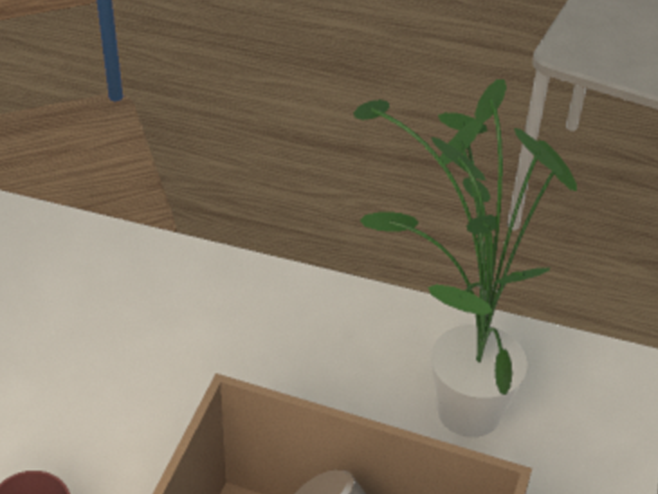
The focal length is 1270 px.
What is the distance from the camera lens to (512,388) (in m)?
1.28

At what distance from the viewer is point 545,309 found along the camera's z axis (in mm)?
2698

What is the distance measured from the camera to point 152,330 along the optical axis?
1435 mm

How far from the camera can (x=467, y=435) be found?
1.34 m

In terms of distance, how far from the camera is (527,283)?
2747mm

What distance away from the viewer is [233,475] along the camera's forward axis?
4.189ft
